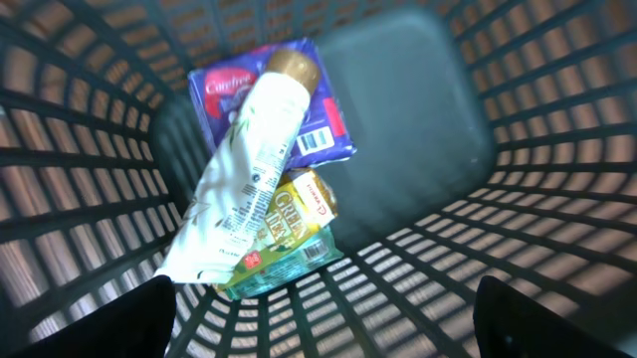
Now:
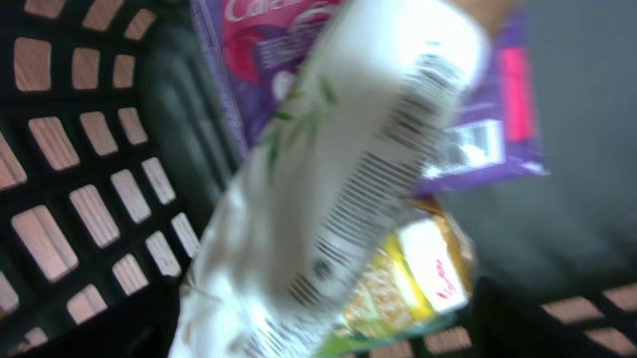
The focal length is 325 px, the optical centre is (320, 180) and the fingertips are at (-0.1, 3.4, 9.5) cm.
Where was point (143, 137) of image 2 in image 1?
[151, 158]
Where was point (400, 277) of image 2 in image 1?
[298, 206]
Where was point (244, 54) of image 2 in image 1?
[214, 106]
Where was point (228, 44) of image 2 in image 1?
[207, 102]
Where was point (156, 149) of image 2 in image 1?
[157, 166]
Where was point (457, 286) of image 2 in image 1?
[326, 207]
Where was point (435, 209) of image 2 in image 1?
[309, 169]
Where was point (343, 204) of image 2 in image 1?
[262, 149]
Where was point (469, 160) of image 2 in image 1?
[318, 145]
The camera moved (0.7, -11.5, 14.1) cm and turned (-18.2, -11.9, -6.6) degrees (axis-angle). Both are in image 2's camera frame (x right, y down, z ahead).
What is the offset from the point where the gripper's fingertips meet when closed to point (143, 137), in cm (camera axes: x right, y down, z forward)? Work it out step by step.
In image 1: (151, 158)
Lens distortion: small
With the camera's turn undone = (151, 158) rotated by (18.2, 11.9, 6.6) degrees = (229, 38)
Shift in y = 38 − 137 = -99 px
Pixels from centre = 38 − 180 = -142 px
Depth = (focal length × move down − pixels from centre × move ahead) / shift = (325 × (-11.5) − (-142) × 14.1) / (-99) = (-3737.5 − (-2002.2)) / (-99) = -1735.3 / (-99) = 17.5 cm
Right of the camera = (x − centre x) × depth / focal length = (143 − 320) × 17.5 / 325 = -9.5 cm
Down from the camera = (y − centre y) × depth / focal length = (137 − 180) × 17.5 / 325 = -2.3 cm
Offset = (right, down, depth) − fingertips = (-9.5, -2.3, 17.5) − (-0.1, 3.4, 9.5) = (-9.4, -5.7, 8.0) cm
Between the fingers? no
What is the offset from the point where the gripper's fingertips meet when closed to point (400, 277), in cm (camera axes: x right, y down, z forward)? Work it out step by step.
In image 1: (298, 206)
Lens distortion: small
With the camera's turn undone = (298, 206) rotated by (18.2, 11.9, 6.6) degrees = (370, 102)
Shift in y = 102 − 277 = -175 px
Pixels from centre = 102 − 180 = -78 px
Depth = (focal length × move down − pixels from centre × move ahead) / shift = (325 × (-11.5) − (-78) × 14.1) / (-175) = (-3737.5 − (-1099.8)) / (-175) = -2637.7 / (-175) = 15.1 cm
Right of the camera = (x − centre x) × depth / focal length = (400 − 320) × 15.1 / 325 = 3.7 cm
Down from the camera = (y − centre y) × depth / focal length = (277 − 180) × 15.1 / 325 = 4.5 cm
Offset = (right, down, depth) − fingertips = (3.7, 4.5, 15.1) − (-0.1, 3.4, 9.5) = (3.8, 1.1, 5.6) cm
Between the fingers? no
